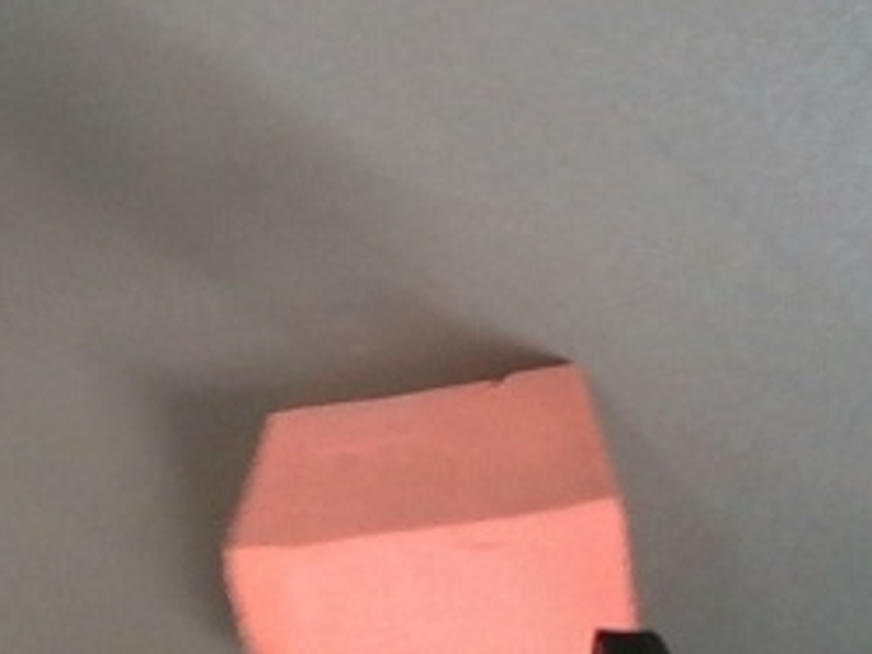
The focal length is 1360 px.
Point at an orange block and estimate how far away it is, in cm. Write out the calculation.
Location: (425, 617)
Endpoints: (247, 648), (634, 583)
Apparent size = sqrt((634 - 247)^2 + (648 - 583)^2) = 392 px
True size: about 6.4 cm
Distance = focal length * true size / apparent size = 1360 * 6.4 / 392 = 22.2 cm
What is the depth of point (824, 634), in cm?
26.9
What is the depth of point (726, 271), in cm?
25.8
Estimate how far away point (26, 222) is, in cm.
27.2
